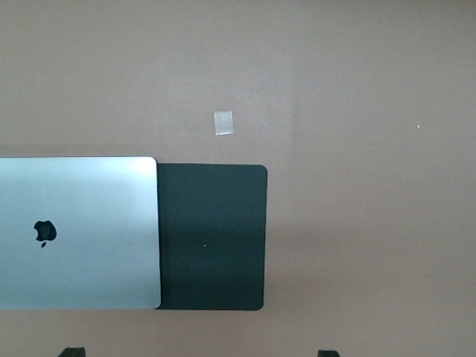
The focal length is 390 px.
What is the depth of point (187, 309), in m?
0.561
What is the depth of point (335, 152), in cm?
53.5
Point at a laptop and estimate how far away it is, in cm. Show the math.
Position in the image: (58, 231)
Opposite edges: (44, 158), (45, 308)
Apparent span = √((45 − 44)² + (308 − 158)²) = 150 px
True span ≈ 20.7 cm
Depth = focal length × true span ÷ apparent span = 390 × 20.7 ÷ 150 = 53.8 cm
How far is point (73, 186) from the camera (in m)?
0.521
